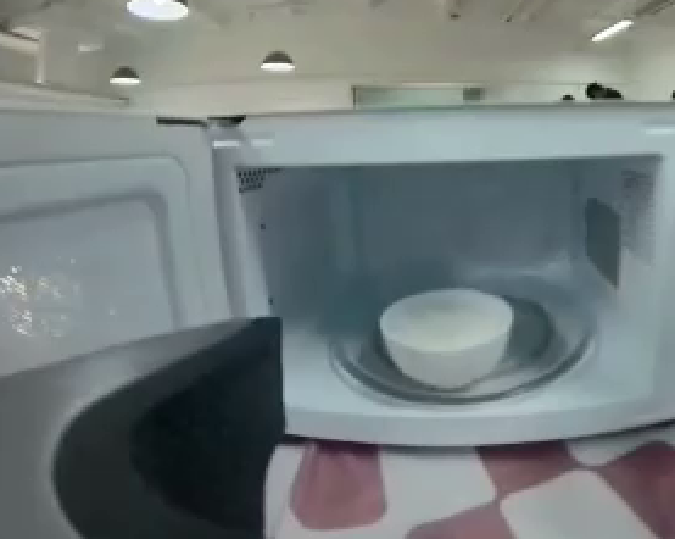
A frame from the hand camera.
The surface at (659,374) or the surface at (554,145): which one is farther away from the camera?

The surface at (659,374).

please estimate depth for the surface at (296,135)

Around 225 mm.

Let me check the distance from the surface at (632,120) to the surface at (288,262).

Estimated: 289 mm.

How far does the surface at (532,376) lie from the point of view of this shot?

It's roughly 274 mm from the lens.

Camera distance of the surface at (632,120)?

Close to 147 mm.

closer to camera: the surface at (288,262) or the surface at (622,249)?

It looks like the surface at (622,249) is nearer.

